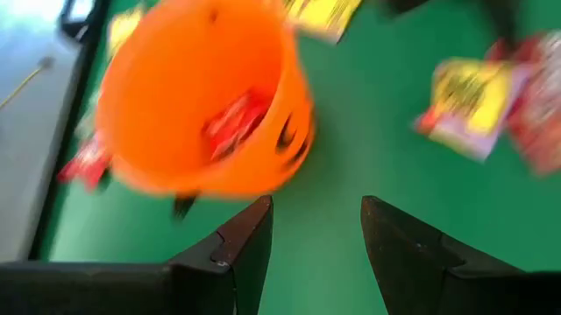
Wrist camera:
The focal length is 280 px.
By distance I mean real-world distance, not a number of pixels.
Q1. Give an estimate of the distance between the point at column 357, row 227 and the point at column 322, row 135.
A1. Around 10.4 centimetres

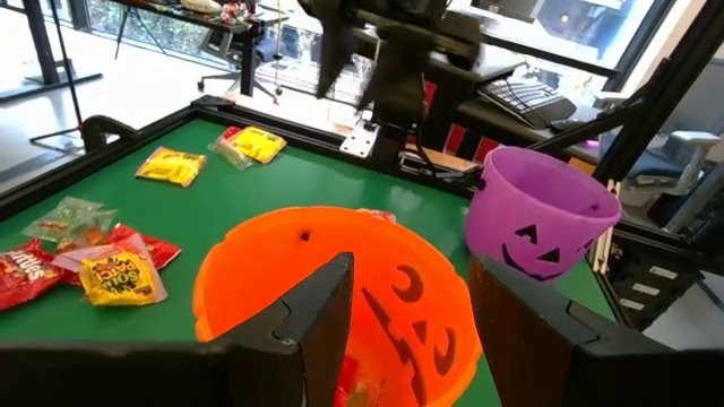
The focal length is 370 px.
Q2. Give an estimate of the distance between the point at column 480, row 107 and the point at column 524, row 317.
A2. Around 95.0 centimetres

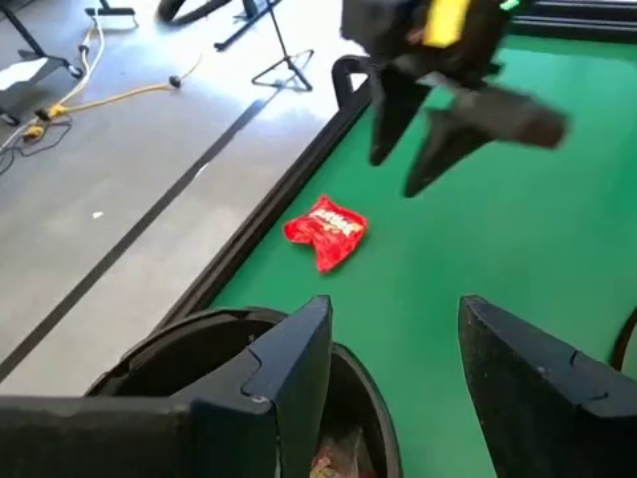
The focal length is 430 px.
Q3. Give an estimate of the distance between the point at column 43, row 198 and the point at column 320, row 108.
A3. Around 144.1 centimetres

